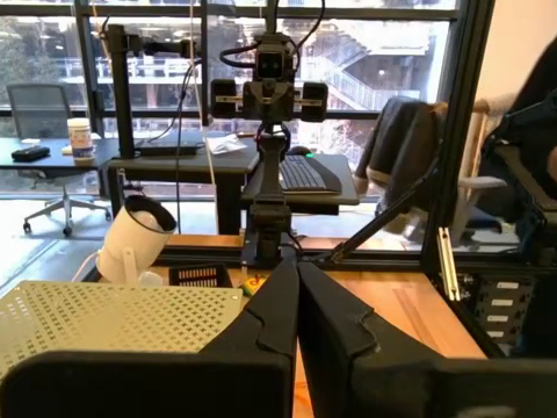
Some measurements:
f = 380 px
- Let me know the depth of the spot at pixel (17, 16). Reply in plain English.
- The camera is 122.9 inches from the spot at pixel (17, 16).
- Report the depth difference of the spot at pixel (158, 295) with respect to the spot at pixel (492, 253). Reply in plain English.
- Something like -14.7 inches.
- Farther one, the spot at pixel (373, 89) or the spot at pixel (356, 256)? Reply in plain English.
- That's the spot at pixel (373, 89).
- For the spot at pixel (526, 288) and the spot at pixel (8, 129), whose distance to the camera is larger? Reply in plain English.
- That's the spot at pixel (8, 129).
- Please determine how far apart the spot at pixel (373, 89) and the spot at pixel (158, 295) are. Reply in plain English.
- That's roughly 135.4 inches.
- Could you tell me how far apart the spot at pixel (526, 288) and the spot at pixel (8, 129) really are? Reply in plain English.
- It comes to 164.0 inches.
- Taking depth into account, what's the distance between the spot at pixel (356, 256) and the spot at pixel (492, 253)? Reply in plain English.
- About 11.5 inches.
